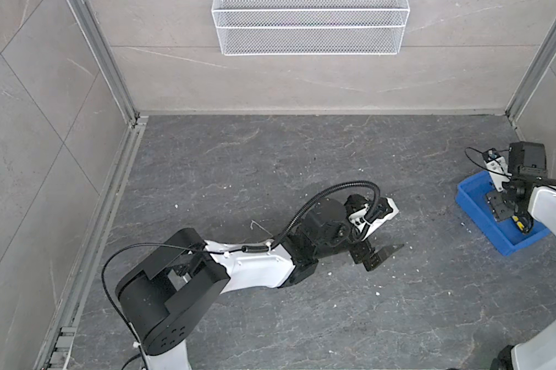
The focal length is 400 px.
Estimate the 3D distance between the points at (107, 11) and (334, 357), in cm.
96.8
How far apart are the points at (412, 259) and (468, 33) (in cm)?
60.7
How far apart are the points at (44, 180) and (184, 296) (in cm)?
59.0
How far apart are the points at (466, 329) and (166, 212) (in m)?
0.740
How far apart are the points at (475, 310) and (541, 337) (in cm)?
28.0
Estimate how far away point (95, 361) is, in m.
0.796
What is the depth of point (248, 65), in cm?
113.7
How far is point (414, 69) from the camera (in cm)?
114.6
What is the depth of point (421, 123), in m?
1.218
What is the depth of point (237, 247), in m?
0.549
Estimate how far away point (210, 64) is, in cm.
114.1
